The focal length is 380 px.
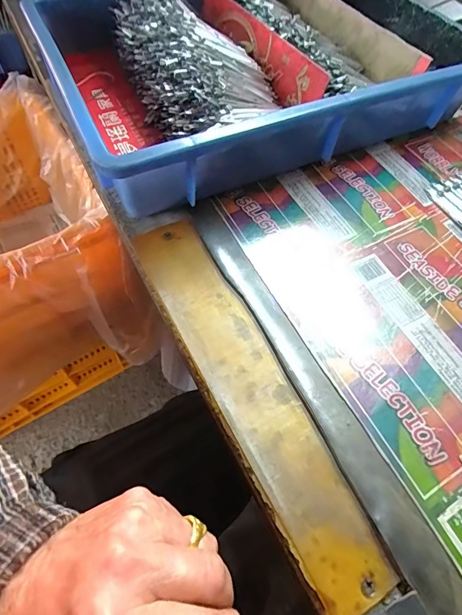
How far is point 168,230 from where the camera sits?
32.9 cm

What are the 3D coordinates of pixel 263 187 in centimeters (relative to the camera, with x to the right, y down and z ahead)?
(3.1, -11.7, 35.9)

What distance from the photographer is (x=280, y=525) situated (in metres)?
0.232

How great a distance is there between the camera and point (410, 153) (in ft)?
1.309

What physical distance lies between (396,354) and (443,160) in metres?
0.248

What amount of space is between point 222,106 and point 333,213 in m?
0.139

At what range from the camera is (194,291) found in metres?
0.302

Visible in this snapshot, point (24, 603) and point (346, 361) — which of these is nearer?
point (24, 603)

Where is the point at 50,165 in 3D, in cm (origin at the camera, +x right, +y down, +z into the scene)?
(-28.6, -22.6, 58.4)

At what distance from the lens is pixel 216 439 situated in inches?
16.76

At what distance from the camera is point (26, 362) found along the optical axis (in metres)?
0.621

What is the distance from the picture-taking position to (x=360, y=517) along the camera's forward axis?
235mm

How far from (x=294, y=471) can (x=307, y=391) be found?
5.1cm

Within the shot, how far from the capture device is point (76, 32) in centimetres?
38.6

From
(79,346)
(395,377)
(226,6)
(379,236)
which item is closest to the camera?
(395,377)

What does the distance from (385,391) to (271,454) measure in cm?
9.3

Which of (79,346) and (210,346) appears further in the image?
(79,346)

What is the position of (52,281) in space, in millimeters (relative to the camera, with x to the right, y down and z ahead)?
(-240, -36, 509)

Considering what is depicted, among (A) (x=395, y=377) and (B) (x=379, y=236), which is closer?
(A) (x=395, y=377)

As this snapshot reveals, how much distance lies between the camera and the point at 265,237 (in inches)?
13.03

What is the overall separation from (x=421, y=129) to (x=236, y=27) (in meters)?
0.237

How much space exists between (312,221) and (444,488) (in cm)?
22.4

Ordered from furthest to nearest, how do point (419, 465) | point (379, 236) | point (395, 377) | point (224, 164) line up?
point (379, 236) > point (224, 164) > point (395, 377) > point (419, 465)
